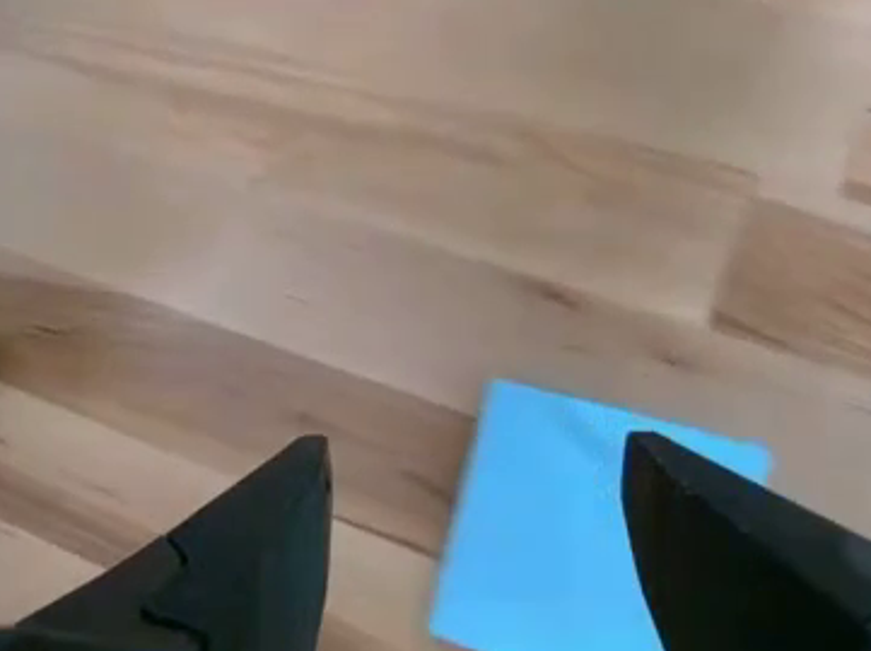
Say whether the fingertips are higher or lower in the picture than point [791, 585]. higher
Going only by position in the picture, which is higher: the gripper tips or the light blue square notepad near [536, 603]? the gripper tips
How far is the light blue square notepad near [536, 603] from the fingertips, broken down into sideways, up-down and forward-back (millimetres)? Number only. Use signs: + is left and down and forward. -23, +89, +79
